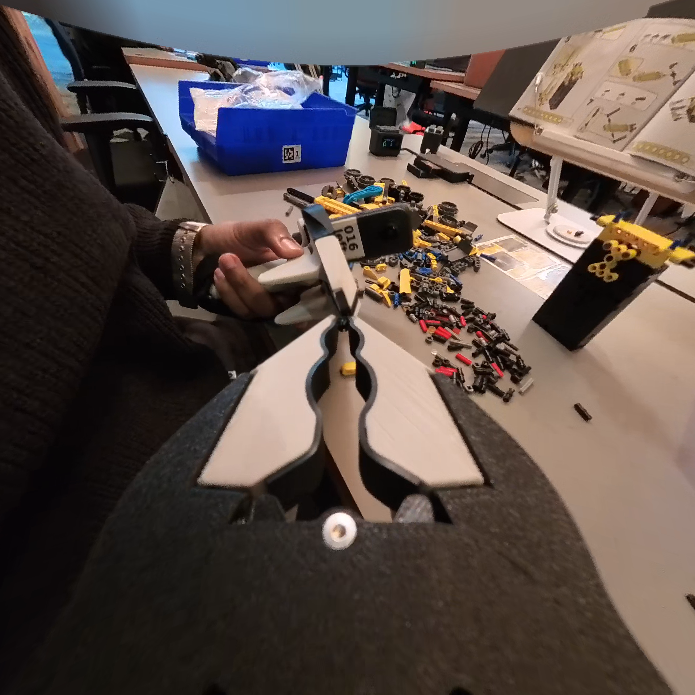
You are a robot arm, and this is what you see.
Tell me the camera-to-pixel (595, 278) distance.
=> The depth is 28.3 centimeters.
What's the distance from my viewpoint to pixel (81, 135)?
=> The depth is 115.2 centimeters.
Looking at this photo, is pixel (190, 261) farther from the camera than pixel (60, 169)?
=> yes
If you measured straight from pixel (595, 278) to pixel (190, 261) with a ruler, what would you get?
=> roughly 38.6 centimeters
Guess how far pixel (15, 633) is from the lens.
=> Close to 12.9 centimeters.
